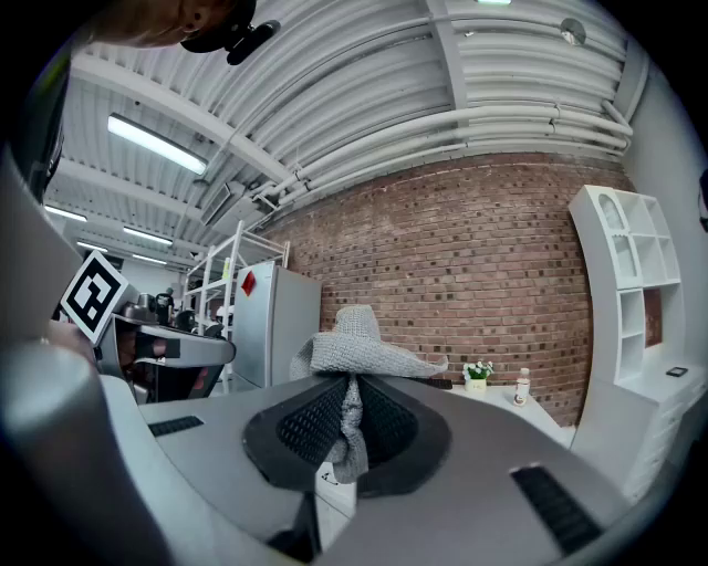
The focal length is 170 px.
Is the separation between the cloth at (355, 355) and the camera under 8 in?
Yes

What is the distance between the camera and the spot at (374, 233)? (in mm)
1395 mm

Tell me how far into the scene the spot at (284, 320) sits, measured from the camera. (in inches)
42.6 in

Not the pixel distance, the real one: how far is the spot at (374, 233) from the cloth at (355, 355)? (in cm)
140.1 cm

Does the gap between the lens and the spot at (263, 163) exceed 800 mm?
Yes

